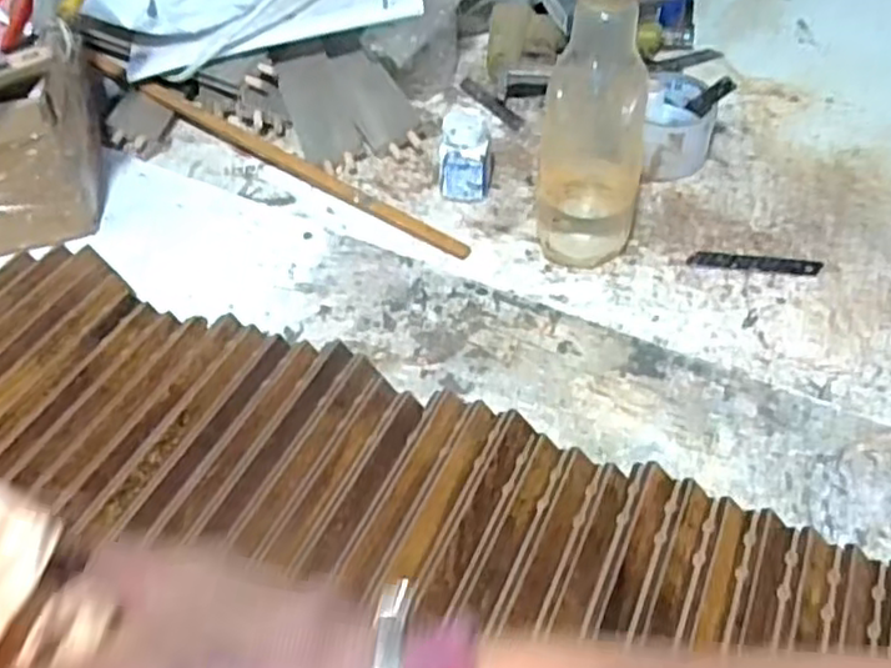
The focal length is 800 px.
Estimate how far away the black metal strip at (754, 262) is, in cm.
62.3
